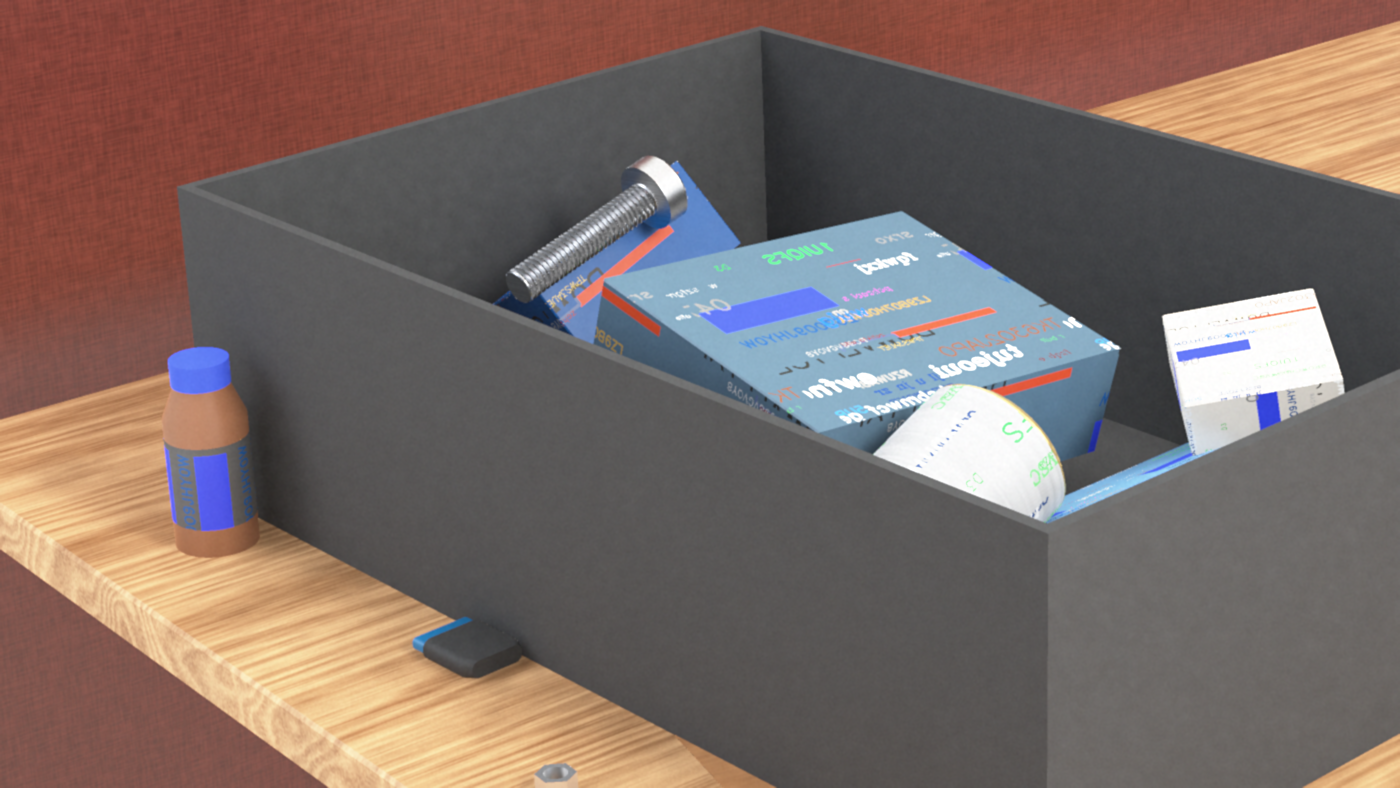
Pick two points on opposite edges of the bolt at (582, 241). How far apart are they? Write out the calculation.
Real span: about 11.3 cm
Opposite edges: (511, 291), (678, 175)
Span in pixels = sqrt((678 - 511)^2 + (291 - 175)^2) = 203 px
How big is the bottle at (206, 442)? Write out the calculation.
Real span: about 10.6 cm
Opposite edges: (196, 348), (220, 556)
Span in pixels = sqrt((220 - 196)^2 + (556 - 348)^2) = 209 px
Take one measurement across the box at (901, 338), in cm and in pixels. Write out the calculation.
Real span: about 20.7 cm
Opposite edges: (696, 257), (1102, 417)
Span in pixels = sqrt((1102 - 696)^2 + (417 - 257)^2) = 436 px
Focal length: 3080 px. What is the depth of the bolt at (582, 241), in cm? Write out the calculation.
Depth = focal length * real span / span in pixels = 3080 * 11.3 / 203 = 171.4 cm
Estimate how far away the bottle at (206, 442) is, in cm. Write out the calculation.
Depth = focal length * real span / span in pixels = 3080 * 10.6 / 209 = 156.2 cm
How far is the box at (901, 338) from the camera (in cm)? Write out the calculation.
Depth = focal length * real span / span in pixels = 3080 * 20.7 / 436 = 146.2 cm
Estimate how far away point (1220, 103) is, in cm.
219.7
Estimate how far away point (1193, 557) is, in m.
1.201
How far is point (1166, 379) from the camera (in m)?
1.622
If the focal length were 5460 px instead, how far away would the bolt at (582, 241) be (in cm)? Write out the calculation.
Depth = focal length * real span / span in pixels = 5460 * 11.3 / 203 = 303.9 cm
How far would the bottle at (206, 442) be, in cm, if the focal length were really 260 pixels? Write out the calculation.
Depth = focal length * real span / span in pixels = 260 * 10.6 / 209 = 13.2 cm
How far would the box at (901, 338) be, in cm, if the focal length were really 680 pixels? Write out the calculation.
Depth = focal length * real span / span in pixels = 680 * 20.7 / 436 = 32.3 cm
